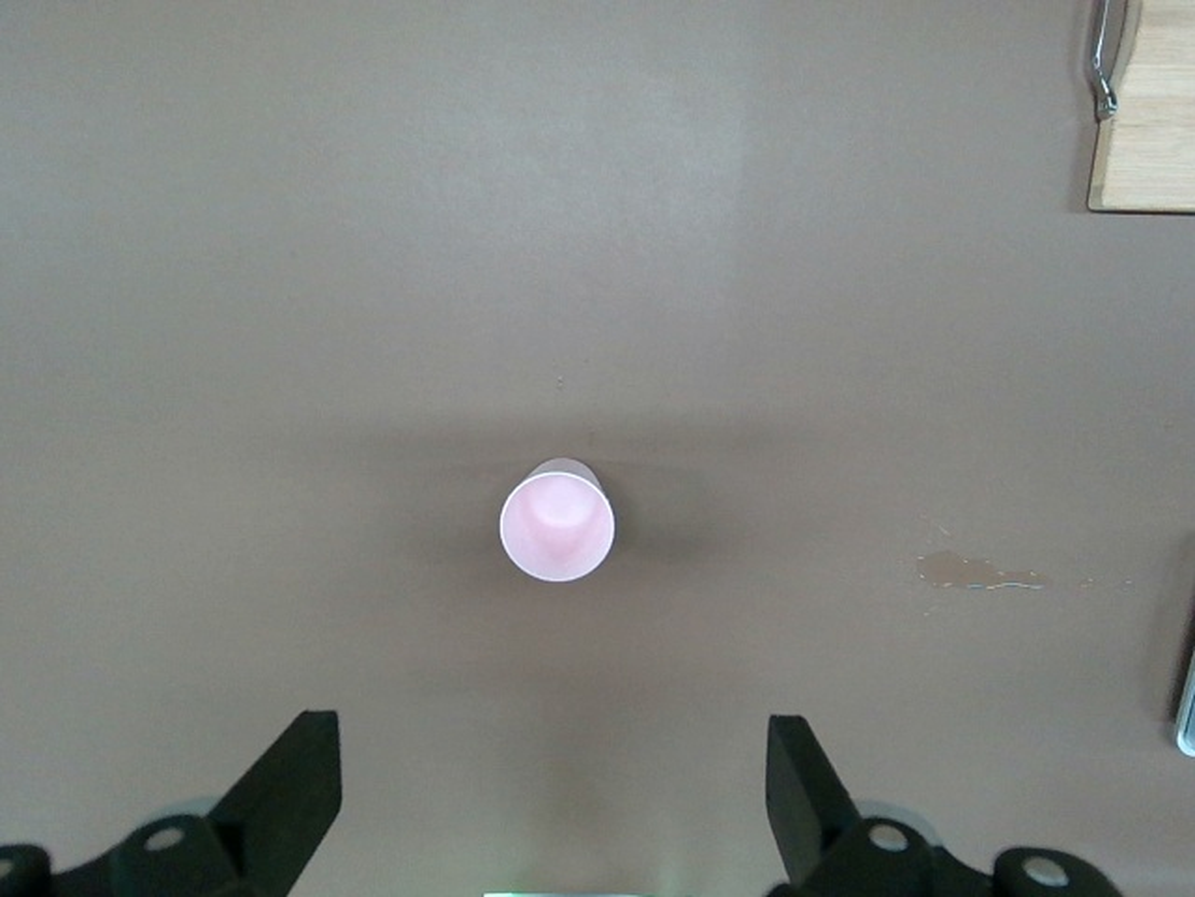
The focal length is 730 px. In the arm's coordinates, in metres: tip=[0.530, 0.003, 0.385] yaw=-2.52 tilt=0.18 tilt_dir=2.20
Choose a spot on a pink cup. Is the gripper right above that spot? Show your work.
Pink cup: pixel (557, 514)
Spot straight below the gripper: (587, 399)
Error right in the image ≈ -0.025 m
Error up in the image ≈ -0.089 m
Image right, in the arm's axes = (cos(yaw), sin(yaw)) = (cos(-2.52), sin(-2.52)) = (-0.813, -0.582)
Image up, in the arm's axes = (-sin(yaw), cos(yaw)) = (0.582, -0.813)
Move = error right · image right + error up · image up = -0.025 · (-0.813, -0.582) + (-0.089) · (0.582, -0.813) = (-0.031, 0.087) m
Target = tip + move = (0.530, 0.003) + (-0.031, 0.087) = (0.499, 0.090) m
Distance to move = √((-0.031)² + 0.087²) = 0.092 m
Lined up (within 0.02 m)? 0.092 ≥ 0.02, so no
